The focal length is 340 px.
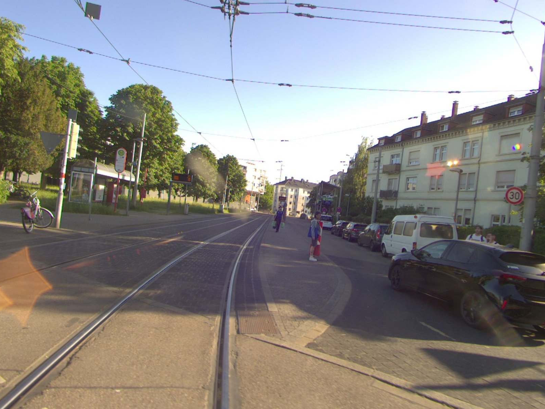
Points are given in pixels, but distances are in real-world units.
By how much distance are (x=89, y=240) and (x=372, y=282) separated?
27.6 feet

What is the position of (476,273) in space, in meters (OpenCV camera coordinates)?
(3.52, 1.15, 5.69)

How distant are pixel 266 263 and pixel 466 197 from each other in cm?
3519

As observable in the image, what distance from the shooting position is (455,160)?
3911 centimetres

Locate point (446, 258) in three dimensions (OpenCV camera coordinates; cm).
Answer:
(349, 105, 664)

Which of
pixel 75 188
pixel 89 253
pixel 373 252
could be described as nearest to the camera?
pixel 89 253

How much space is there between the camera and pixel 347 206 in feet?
166

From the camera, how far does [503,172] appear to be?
3352 centimetres

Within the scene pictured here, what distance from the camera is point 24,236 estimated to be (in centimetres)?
928

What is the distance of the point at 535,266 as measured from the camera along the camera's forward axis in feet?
17.9

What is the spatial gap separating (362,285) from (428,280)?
1722 millimetres

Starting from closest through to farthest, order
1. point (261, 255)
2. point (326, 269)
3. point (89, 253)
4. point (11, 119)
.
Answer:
point (89, 253) → point (326, 269) → point (261, 255) → point (11, 119)

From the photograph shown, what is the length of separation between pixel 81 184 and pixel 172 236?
35.4 feet

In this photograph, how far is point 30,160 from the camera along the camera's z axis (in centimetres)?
2380

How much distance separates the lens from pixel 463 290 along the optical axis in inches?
231

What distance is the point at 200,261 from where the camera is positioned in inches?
350

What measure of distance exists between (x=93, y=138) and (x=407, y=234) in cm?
4033

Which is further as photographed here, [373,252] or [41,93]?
[41,93]

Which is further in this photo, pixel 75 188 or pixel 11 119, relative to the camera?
pixel 11 119

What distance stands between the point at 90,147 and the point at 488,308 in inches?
1958

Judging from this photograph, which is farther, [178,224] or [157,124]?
[157,124]

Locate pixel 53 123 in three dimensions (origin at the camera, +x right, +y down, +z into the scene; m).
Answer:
(-15.61, -5.55, 24.60)

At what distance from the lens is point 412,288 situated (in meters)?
7.48
